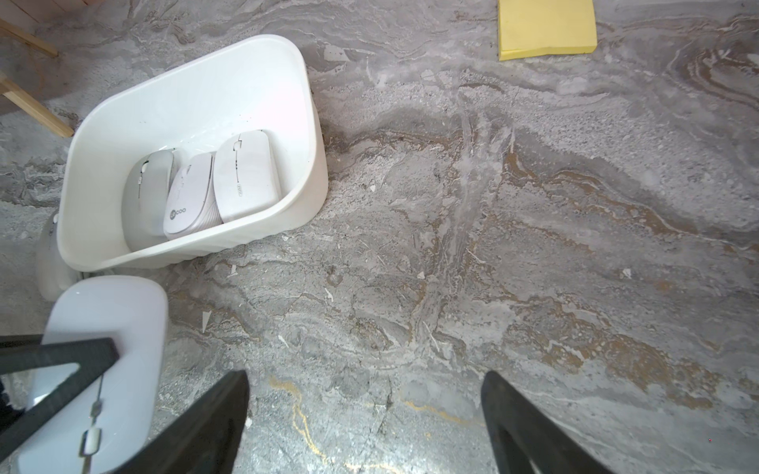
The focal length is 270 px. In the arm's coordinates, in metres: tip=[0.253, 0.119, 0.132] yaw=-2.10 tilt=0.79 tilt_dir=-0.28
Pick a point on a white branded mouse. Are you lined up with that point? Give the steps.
White branded mouse: at (246, 176)
Where the gripper would land if lowered vertically: (403, 349)
Gap right in the image ≈ -0.137 m
Gap up in the image ≈ 0.139 m
Image right, in the arm's axes = (cos(yaw), sin(yaw)) = (cos(-2.10), sin(-2.10)) = (-0.505, -0.863)
Image up, in the arm's axes = (-sin(yaw), cos(yaw)) = (0.863, -0.505)
Move = gap right × image right + gap up × image up = -0.137 × (-0.505, -0.863) + 0.139 × (0.863, -0.505) = (0.189, 0.048) m
Target = tip + move = (0.253, 0.119) + (0.189, 0.048) = (0.442, 0.167) m
Distance to move = √(0.189² + 0.048²) = 0.195 m
Lined up (within 0.02 m)? 0.195 ≥ 0.02, so no
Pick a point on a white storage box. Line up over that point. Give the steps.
White storage box: at (241, 89)
Where the gripper would land if lowered vertically: (403, 349)
Gap right in the image ≈ -0.154 m
Gap up in the image ≈ 0.232 m
Image right, in the arm's axes = (cos(yaw), sin(yaw)) = (cos(-2.10), sin(-2.10)) = (-0.505, -0.863)
Image up, in the arm's axes = (-sin(yaw), cos(yaw)) = (0.863, -0.505)
Move = gap right × image right + gap up × image up = -0.154 × (-0.505, -0.863) + 0.232 × (0.863, -0.505) = (0.278, 0.016) m
Target = tip + move = (0.253, 0.119) + (0.278, 0.016) = (0.531, 0.135) m
Distance to move = √(0.278² + 0.016²) = 0.278 m
Lined up already (within 0.02 m)? 0.278 ≥ 0.02, so no
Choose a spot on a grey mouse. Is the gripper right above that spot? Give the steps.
Grey mouse: at (151, 175)
Where the gripper would land if lowered vertically: (403, 349)
Gap right in the image ≈ -0.263 m
Gap up in the image ≈ 0.159 m
Image right, in the arm's axes = (cos(yaw), sin(yaw)) = (cos(-2.10), sin(-2.10)) = (-0.505, -0.863)
Image up, in the arm's axes = (-sin(yaw), cos(yaw)) = (0.863, -0.505)
Move = gap right × image right + gap up × image up = -0.263 × (-0.505, -0.863) + 0.159 × (0.863, -0.505) = (0.270, 0.147) m
Target = tip + move = (0.253, 0.119) + (0.270, 0.147) = (0.523, 0.266) m
Distance to move = √(0.270² + 0.147²) = 0.307 m
Lined up (within 0.02 m)? 0.307 ≥ 0.02, so no
